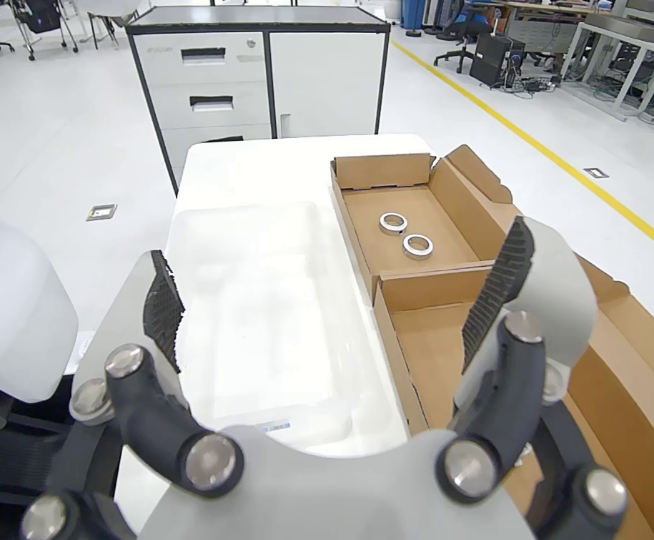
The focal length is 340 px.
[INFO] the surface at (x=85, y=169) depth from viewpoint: 192.4 centimeters.
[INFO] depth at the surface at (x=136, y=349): 8.5 centimeters.
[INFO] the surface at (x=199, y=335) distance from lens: 45.8 centimeters.
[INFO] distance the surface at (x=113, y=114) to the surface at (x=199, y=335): 269.6 centimeters.
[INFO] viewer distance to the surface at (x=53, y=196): 175.3 centimeters.
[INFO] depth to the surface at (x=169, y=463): 6.8 centimeters.
